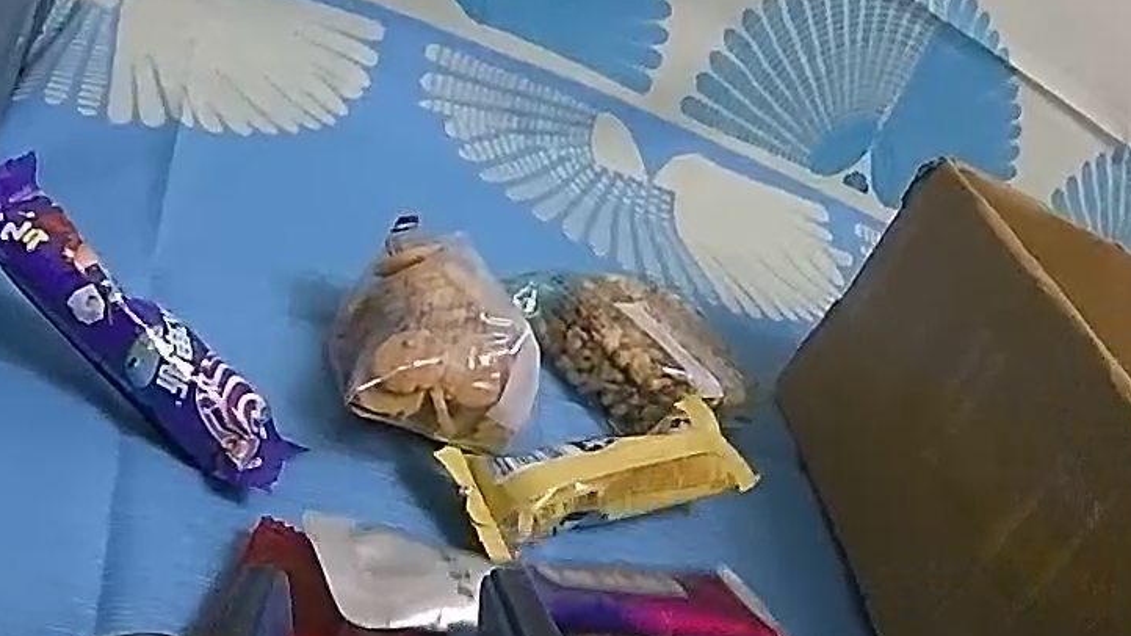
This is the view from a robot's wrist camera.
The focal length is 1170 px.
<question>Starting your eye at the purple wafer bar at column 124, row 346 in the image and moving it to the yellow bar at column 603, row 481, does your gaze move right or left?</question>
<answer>right</answer>
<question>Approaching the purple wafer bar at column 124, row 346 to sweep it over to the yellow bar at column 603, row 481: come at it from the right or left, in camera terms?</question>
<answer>left</answer>
